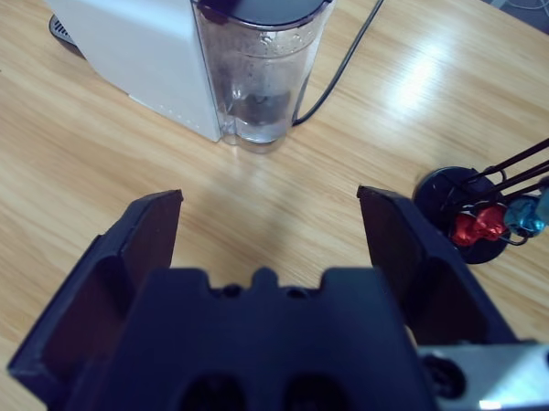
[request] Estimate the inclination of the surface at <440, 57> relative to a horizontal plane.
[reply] Approx. 0°.
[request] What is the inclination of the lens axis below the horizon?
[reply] Approx. 74°.
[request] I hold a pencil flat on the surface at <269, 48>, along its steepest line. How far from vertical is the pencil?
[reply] Approx. 8°.
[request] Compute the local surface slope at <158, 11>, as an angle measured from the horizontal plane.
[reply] Approx. 77°.
